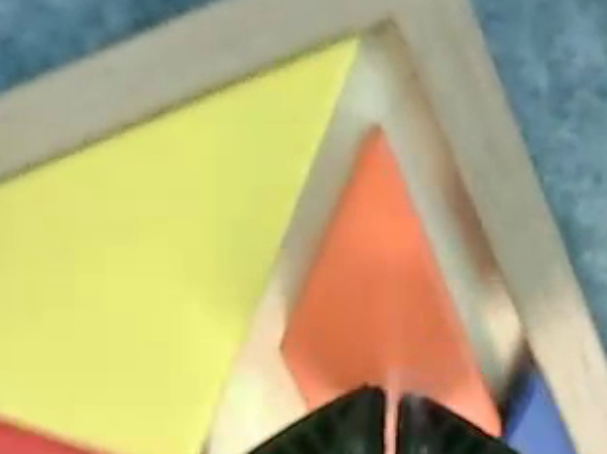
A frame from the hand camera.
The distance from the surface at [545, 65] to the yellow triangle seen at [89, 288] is 7.0 centimetres.
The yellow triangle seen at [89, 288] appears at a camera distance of 12.6 centimetres.
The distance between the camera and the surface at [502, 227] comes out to 12.1 centimetres.
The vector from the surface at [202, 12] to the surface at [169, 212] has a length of 2.7 centimetres.
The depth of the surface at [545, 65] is 12.2 centimetres.
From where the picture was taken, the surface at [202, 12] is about 11.5 centimetres away.
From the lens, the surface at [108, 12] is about 12.4 centimetres away.
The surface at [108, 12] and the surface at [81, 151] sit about 1.9 centimetres from each other.
